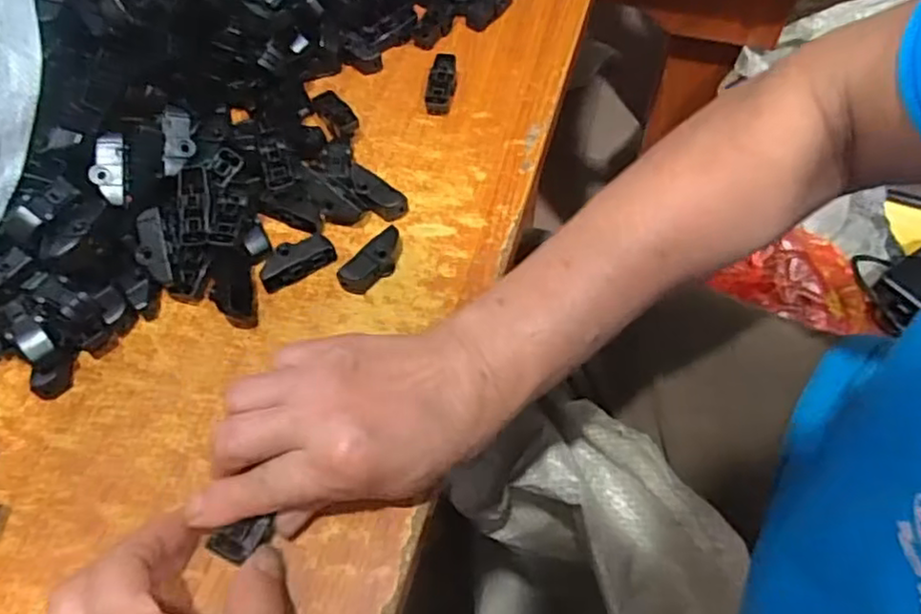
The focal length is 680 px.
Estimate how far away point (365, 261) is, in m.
0.396
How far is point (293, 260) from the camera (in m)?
0.399
